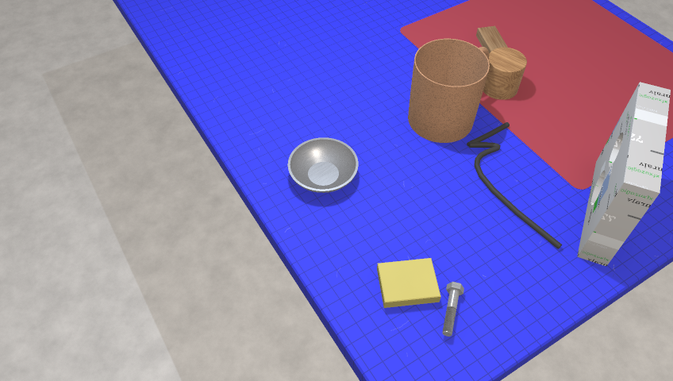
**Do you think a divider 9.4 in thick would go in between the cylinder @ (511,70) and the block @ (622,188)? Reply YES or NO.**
NO

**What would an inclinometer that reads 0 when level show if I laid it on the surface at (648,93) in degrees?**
0

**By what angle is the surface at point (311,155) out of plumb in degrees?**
56

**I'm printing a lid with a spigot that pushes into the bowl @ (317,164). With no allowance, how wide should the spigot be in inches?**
3.1

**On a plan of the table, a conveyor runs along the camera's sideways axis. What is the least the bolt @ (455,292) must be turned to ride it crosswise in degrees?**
16

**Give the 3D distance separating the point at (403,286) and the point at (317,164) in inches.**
7.8

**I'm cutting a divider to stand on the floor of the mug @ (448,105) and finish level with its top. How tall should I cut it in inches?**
3.7

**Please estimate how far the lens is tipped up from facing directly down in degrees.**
38

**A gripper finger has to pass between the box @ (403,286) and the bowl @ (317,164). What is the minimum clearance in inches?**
4.1

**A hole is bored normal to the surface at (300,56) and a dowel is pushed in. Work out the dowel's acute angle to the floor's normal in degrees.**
0

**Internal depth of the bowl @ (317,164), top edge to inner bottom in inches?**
0.7

